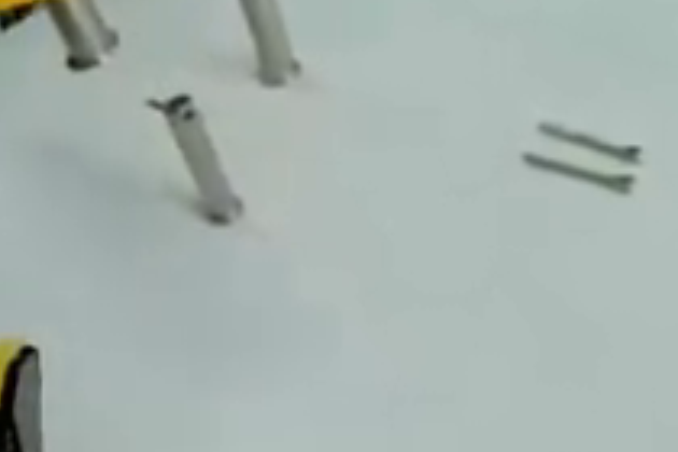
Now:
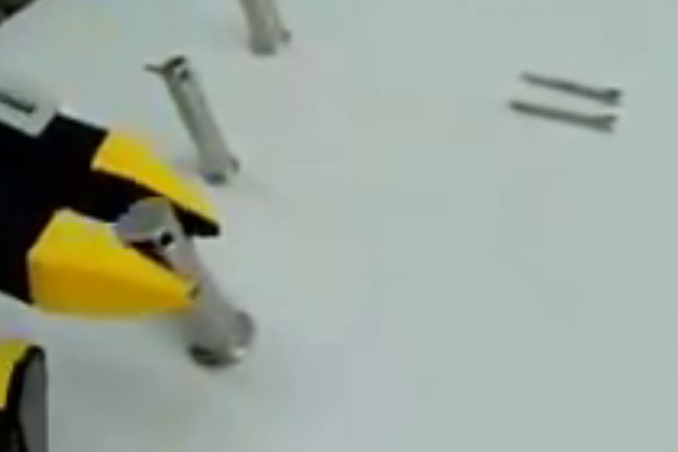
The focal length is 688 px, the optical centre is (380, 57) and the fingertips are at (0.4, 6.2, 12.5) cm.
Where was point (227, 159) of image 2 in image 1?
[231, 201]
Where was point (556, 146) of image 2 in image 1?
[570, 199]
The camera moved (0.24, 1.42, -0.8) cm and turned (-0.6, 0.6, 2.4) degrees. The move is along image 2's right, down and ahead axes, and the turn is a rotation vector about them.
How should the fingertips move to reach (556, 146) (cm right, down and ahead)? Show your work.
Match in image 1: (570, 199)
Lens distortion: too large to triangulate
Depth by eye ≈ 27.8 cm
Right of the camera ≈ 7.3 cm
Down from the camera ≈ 3.7 cm
Offset = (right, down, depth) − fingertips = (7.3, 3.7, 27.8) − (0.4, 6.2, 12.5) = (6.9, -2.5, 15.3) cm
Between the fingers? no
